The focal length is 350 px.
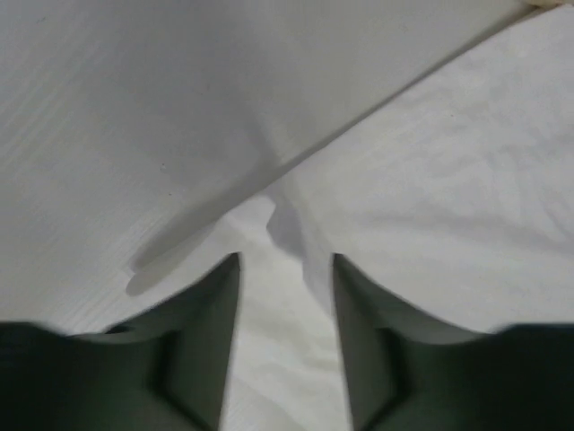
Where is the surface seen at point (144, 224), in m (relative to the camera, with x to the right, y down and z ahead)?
(-0.076, 0.002, 0.186)

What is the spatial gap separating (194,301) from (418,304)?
0.209 m

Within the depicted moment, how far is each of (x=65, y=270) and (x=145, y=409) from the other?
6.12 inches

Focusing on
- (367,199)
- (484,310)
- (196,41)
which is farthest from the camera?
(484,310)

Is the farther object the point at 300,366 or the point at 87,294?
the point at 300,366

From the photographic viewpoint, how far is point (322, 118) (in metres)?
0.189

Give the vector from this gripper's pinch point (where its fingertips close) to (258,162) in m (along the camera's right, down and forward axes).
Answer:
(-0.015, -0.049, 0.039)

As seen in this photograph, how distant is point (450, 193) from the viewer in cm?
22.9

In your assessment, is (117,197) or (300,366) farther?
(300,366)

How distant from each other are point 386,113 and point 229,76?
88 mm

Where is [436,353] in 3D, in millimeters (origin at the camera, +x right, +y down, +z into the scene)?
(19, 17, 44)

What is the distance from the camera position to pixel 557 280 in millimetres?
293

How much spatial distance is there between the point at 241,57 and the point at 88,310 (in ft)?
0.522

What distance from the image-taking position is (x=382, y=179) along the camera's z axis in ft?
0.695

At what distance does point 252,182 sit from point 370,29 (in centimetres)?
9.9

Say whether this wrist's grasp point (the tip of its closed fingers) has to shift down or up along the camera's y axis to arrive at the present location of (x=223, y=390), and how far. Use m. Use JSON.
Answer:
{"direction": "down", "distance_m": 0.037}

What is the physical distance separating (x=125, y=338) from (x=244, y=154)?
0.136 metres

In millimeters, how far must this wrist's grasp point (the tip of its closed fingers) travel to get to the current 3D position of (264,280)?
72

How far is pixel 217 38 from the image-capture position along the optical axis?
0.531 feet

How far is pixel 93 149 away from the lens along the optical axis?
0.166 m

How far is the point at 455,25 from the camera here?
188 mm

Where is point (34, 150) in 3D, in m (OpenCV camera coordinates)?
(-0.117, -0.033, 0.160)

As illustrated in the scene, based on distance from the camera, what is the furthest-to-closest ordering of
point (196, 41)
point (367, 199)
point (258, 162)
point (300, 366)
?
point (300, 366)
point (367, 199)
point (258, 162)
point (196, 41)

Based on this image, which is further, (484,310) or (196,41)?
(484,310)

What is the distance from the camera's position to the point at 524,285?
0.284 metres

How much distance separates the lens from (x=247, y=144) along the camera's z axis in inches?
7.23

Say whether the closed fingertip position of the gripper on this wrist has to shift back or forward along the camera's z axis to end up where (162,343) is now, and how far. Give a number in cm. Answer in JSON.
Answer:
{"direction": "back", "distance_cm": 8.7}
